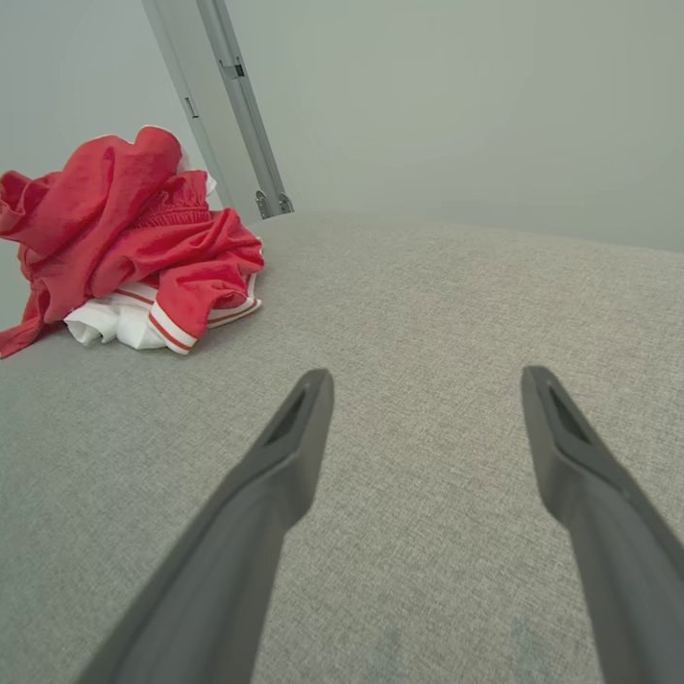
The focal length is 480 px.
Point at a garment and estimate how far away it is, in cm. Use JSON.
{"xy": [123, 241], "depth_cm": 35.9}
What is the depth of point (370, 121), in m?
0.807
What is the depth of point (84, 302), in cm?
37.5
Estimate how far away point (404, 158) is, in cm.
81.0
